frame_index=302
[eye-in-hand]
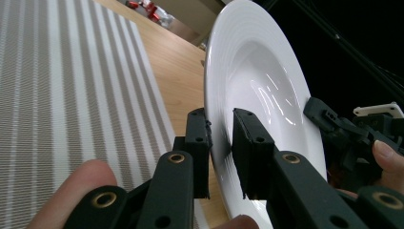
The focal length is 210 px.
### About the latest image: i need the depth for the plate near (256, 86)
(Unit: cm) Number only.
21

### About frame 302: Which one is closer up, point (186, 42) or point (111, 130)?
point (111, 130)

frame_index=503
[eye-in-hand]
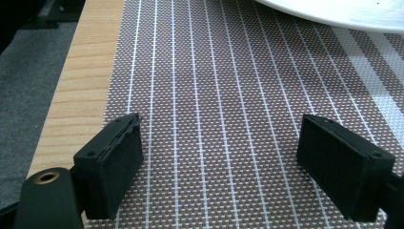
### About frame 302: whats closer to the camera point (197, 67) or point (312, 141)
point (312, 141)

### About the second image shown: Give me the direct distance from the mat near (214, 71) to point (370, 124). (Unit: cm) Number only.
9

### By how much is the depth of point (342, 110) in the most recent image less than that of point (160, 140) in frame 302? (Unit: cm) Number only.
16

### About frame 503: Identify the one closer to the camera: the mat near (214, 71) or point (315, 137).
point (315, 137)

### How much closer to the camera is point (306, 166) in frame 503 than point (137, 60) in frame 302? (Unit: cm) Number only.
25

